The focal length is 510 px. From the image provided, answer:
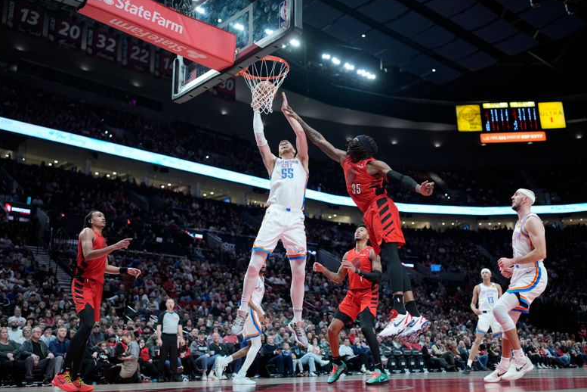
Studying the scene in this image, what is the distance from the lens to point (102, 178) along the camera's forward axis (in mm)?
28102

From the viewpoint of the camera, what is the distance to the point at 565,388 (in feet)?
15.7

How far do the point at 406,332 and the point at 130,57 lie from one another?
24138 mm

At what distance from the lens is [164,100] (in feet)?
108

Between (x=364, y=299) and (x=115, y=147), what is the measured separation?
949 inches

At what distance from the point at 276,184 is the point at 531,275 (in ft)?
11.5

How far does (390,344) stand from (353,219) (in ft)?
85.8

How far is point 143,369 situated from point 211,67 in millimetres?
7108

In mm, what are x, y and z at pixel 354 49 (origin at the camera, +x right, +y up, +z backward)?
(3595, 8583, -30202)

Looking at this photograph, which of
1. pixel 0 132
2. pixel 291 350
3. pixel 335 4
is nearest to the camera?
pixel 291 350

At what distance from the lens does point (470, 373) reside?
40.3 ft

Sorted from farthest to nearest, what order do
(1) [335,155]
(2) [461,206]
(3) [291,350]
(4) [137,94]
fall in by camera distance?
(2) [461,206], (4) [137,94], (3) [291,350], (1) [335,155]

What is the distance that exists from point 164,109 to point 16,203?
541 inches

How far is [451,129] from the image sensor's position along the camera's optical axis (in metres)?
37.8

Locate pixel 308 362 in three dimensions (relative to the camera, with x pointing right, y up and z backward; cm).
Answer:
(41, -456, -1410)

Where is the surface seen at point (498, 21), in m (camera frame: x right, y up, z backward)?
(8.71, 7.41, -21.84)

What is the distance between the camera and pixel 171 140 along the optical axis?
106 ft

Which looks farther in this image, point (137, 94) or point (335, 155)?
point (137, 94)

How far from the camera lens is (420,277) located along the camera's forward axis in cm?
3332

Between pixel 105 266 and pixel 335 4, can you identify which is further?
pixel 335 4

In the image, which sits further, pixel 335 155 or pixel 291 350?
pixel 291 350

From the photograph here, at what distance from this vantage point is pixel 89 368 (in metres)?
10.4

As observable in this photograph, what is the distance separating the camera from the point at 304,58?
95.7 feet
